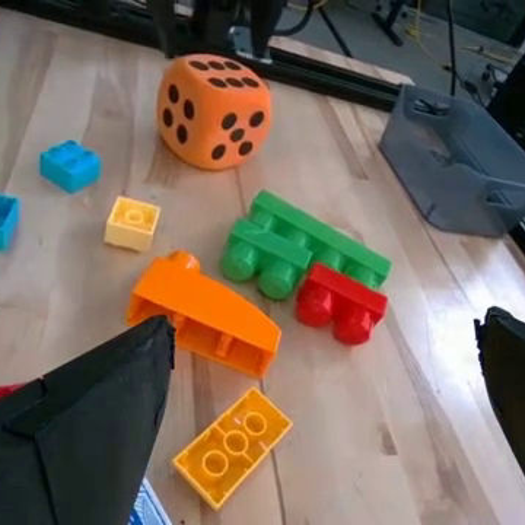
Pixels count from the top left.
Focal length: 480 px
Which way is the small yellow brick at (129,226) from the gripper, left or right?
Left, judging by the image.
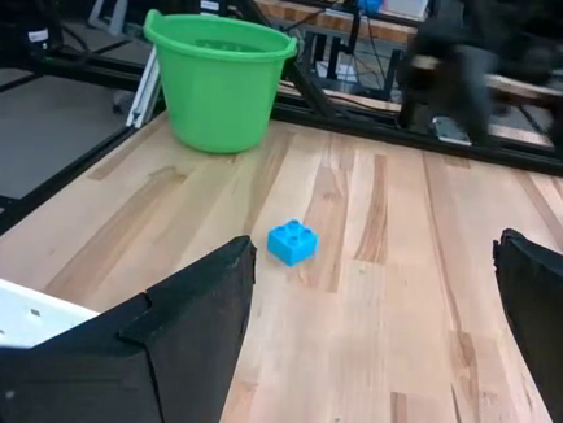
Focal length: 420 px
Which way is the blue brick at (291,239) from the gripper, left or right?
Left, judging by the image.
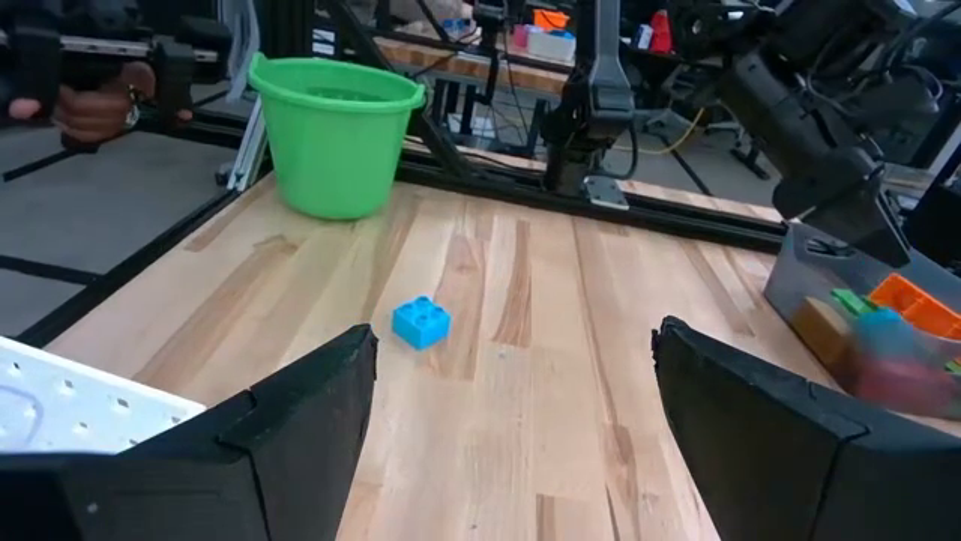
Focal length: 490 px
Which way is the blue brick at (422,320) from the gripper, left or right?
Left, judging by the image.
